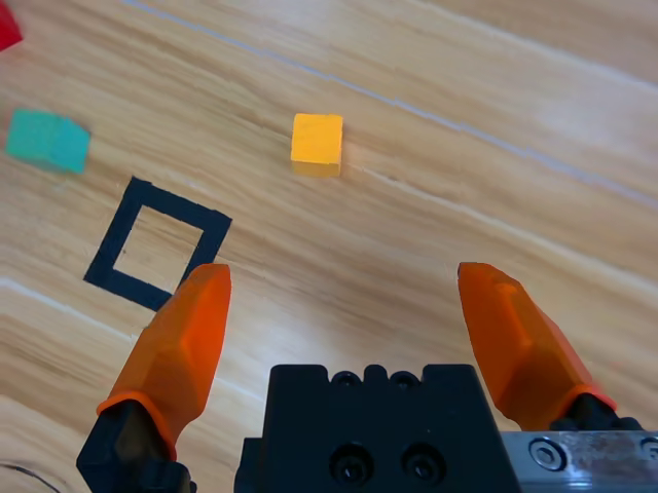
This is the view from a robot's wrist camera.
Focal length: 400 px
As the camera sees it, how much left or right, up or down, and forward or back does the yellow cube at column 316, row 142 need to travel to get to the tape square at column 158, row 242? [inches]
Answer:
5.6 left / 3.1 down / 1.5 forward
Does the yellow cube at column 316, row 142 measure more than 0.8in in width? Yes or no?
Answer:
Yes
